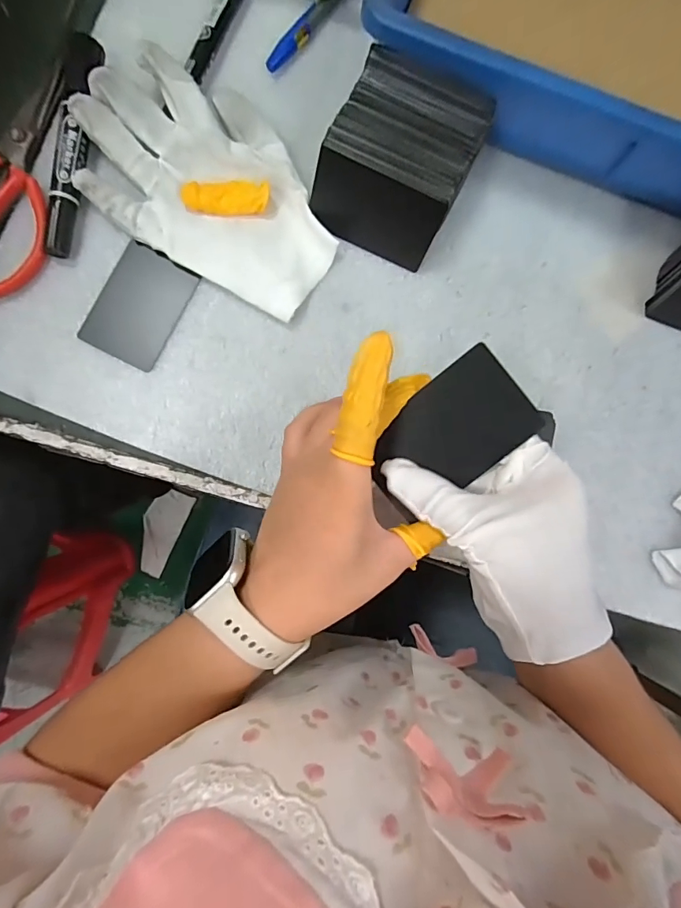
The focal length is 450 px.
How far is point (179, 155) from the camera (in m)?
0.29
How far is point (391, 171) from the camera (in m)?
0.27
